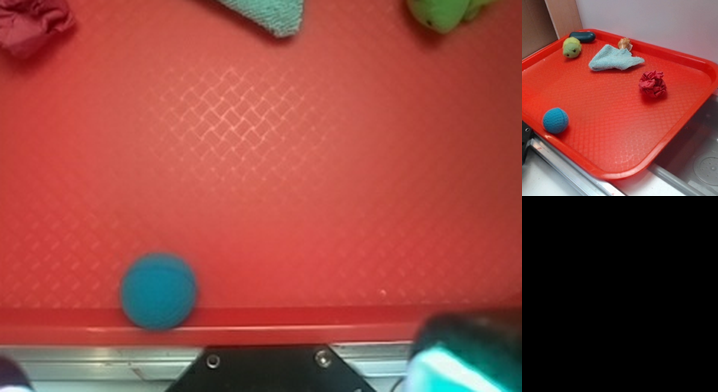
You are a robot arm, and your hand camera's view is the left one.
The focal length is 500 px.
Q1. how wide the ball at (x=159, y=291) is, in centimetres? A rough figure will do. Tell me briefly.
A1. The real-world width of the ball at (x=159, y=291) is close to 4cm.

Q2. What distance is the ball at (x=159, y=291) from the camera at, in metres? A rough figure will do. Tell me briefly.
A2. Measured from the camera, the ball at (x=159, y=291) is 0.25m away.

